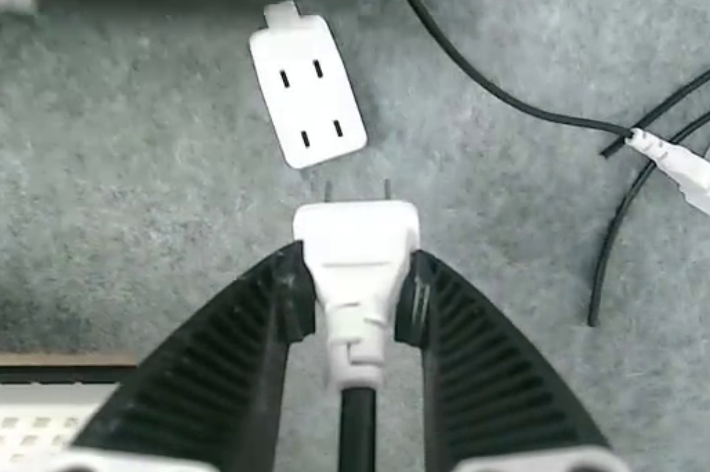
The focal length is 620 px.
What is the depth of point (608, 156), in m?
0.258
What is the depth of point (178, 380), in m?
0.087
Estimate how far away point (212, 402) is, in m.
0.086
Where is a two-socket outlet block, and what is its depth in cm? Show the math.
Position in the image: (307, 95)
Edges: (262, 95), (344, 67)
Size in the image = sqrt((344 - 262)**2 + (95 - 67)**2) = 87 px
Physical size ~ 3.0 cm
Depth = focal length * physical size / size in the image = 620 * 3.0 / 87 = 21.4 cm
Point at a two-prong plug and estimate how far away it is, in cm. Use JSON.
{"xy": [355, 239], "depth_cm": 12.0}
